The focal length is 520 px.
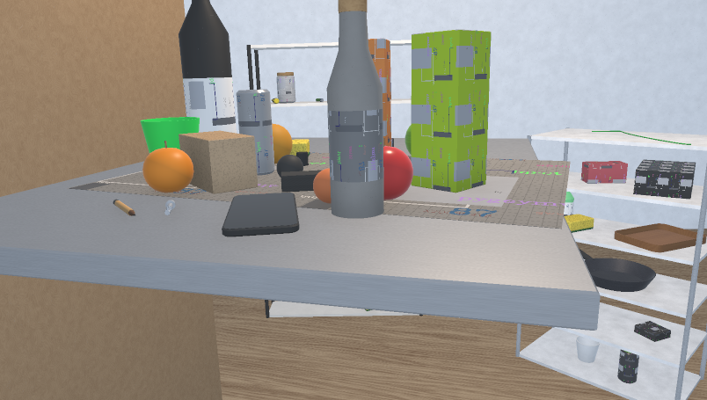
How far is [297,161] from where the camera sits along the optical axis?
2.507 ft

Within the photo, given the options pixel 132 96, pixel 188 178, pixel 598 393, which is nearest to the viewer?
pixel 188 178

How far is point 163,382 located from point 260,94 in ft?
2.958

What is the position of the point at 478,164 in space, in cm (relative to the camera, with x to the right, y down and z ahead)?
(16.8, -4.7, 69.9)

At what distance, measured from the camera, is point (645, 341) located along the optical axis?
1.780 meters

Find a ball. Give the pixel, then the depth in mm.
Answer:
(289, 164), 757 mm

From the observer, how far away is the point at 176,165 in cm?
69.3

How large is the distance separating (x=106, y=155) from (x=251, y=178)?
1.794 feet

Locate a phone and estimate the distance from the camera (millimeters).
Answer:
(261,214), 556 millimeters

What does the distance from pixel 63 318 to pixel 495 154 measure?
2.945 feet

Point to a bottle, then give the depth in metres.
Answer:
(355, 118), 0.538 metres

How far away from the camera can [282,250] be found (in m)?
0.464

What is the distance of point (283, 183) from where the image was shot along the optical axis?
0.701 metres

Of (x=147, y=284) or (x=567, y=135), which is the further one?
(x=567, y=135)

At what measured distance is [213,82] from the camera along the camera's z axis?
919 millimetres

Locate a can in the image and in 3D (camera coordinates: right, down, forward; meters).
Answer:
[258, 126], at (-0.149, -0.116, 0.813)

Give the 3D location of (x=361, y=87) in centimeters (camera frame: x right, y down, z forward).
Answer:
(0.9, -11.5, 53.2)

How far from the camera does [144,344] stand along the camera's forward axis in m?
1.258

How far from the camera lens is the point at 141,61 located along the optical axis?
47.74 inches

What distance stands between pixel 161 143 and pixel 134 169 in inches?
6.11

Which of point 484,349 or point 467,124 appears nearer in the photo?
point 467,124
